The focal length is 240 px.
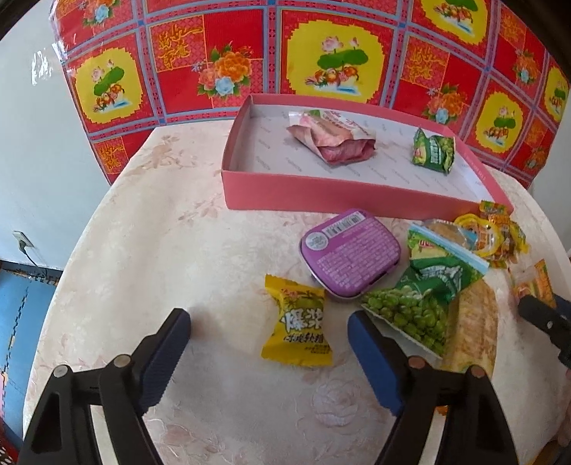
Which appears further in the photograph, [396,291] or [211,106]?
[211,106]

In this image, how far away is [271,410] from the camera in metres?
0.086

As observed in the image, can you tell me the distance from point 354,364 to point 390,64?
1.011ft

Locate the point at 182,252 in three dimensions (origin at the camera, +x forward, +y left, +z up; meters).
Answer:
(0.139, 0.065, -0.012)

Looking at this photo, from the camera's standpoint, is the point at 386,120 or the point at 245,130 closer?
the point at 245,130

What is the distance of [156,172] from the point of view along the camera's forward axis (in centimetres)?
19.2

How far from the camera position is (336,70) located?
0.229m

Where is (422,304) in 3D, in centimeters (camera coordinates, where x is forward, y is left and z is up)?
(9.7, -6.7, -3.3)

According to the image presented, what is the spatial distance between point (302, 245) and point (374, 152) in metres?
0.159

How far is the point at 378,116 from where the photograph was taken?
0.881ft

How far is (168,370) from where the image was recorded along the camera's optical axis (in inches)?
2.94

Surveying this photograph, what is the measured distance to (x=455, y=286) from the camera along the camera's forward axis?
0.316 ft

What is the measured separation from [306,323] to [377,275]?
50 millimetres

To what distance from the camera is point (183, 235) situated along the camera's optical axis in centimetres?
14.8

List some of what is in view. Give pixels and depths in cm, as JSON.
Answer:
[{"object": "yellow candy packet", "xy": [297, 325], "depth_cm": 9.8}, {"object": "desk", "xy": [162, 236], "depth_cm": 14.6}, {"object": "pale table", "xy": [185, 232], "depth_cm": 15.0}, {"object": "glossy red patterned sheet", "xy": [184, 84], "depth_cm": 23.1}]

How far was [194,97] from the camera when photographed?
0.809ft

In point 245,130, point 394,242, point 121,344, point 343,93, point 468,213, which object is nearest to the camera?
point 121,344

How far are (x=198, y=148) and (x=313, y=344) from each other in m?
0.211
